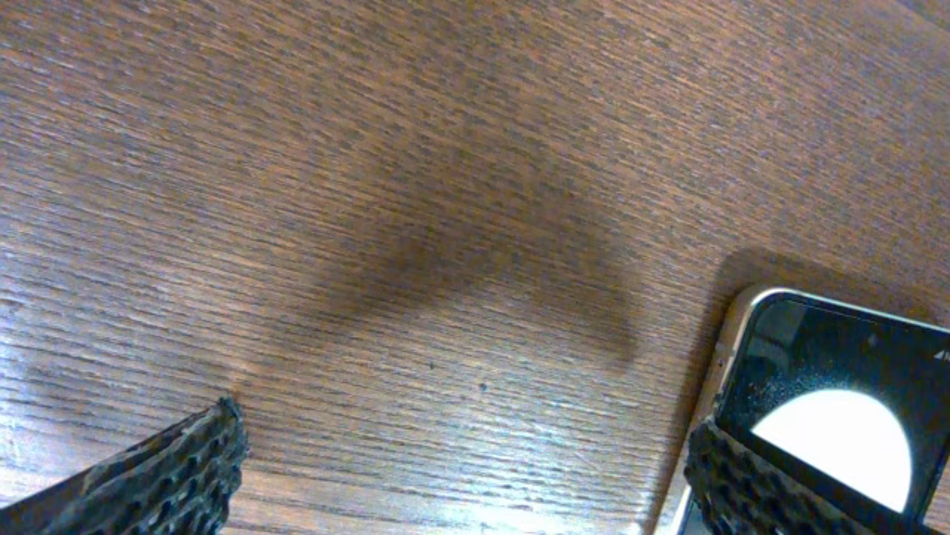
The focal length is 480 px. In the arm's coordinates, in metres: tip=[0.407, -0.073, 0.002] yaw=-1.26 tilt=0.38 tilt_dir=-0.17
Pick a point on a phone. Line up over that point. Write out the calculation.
Phone: pixel (826, 393)
Going straight down, the gripper lands at: (461, 413)
Offset right in the picture ≈ 0.092 m
Offset up in the picture ≈ 0.000 m
Picture right, in the arm's axes = (cos(yaw), sin(yaw)) = (cos(-1.26), sin(-1.26)) = (0.306, -0.952)
Picture up, in the arm's axes = (-sin(yaw), cos(yaw)) = (0.952, 0.306)
Move = offset right × picture right + offset up × picture up = 0.092 × (0.306, -0.952) + 0.000 × (0.952, 0.306) = (0.028, -0.088) m
New position = tip + move = (0.407, -0.073) + (0.028, -0.088) = (0.435, -0.161) m
Distance to move = √(0.028² + (-0.088)²) = 0.092 m
Lined up to begin with (within 0.02 m)? 0.092 ≥ 0.02, so no
